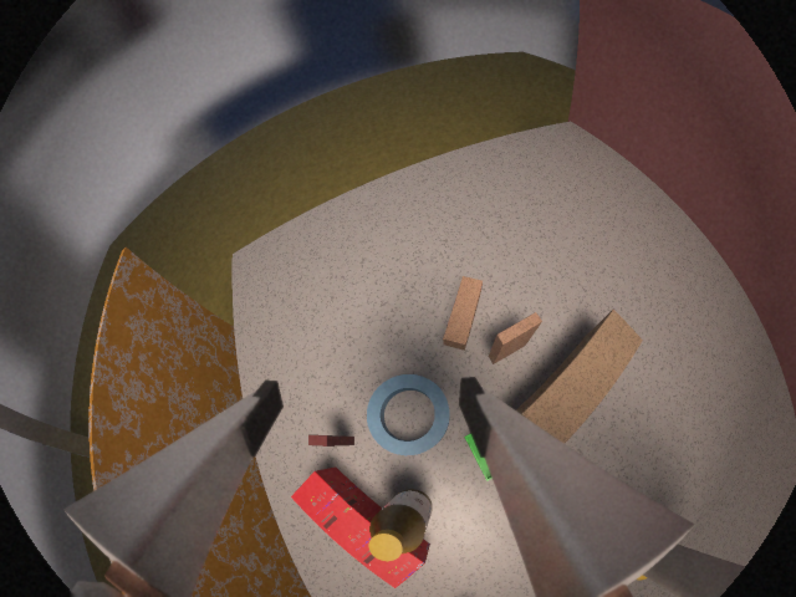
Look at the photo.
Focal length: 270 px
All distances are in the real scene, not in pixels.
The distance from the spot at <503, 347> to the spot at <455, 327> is 91 millimeters.
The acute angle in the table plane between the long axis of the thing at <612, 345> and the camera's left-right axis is 36 degrees.
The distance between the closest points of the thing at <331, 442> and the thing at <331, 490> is 36 millimeters.
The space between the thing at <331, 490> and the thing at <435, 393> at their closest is 78 millimeters.
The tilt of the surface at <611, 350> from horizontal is 0 degrees.
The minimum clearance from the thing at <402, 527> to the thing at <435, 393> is 52 millimeters.
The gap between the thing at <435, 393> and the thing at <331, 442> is 32 millimeters.
